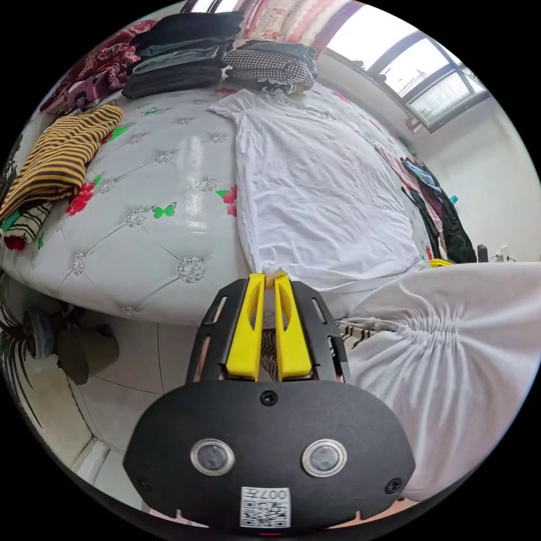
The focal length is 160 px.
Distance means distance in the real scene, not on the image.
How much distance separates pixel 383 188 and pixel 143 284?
0.649 metres

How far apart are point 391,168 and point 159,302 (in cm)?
95.2

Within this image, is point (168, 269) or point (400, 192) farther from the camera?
point (400, 192)

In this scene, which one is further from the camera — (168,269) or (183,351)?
(183,351)

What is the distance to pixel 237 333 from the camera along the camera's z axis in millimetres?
75

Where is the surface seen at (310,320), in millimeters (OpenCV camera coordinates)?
(21, 24, 83)

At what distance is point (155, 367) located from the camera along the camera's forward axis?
0.702 metres

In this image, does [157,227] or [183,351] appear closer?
[157,227]

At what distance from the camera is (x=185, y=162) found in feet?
0.672

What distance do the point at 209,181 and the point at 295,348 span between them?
10.04 inches

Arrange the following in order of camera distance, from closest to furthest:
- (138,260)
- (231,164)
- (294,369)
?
(294,369) < (138,260) < (231,164)

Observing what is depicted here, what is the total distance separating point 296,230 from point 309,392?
233mm

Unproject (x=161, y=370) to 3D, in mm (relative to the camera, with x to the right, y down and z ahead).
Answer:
(-661, 567, 708)

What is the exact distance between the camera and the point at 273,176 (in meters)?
0.262

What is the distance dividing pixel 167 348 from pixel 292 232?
95.6cm

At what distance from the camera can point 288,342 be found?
72 millimetres

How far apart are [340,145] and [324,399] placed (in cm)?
57.9

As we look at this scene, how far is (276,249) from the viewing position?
0.228 metres

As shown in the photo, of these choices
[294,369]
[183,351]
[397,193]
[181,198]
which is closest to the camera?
[294,369]

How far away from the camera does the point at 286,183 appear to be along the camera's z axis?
0.268 m

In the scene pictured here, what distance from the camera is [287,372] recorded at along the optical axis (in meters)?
0.061

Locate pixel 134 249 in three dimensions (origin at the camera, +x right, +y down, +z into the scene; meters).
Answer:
(-0.175, -0.033, 0.156)

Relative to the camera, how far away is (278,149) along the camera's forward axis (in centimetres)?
27.1
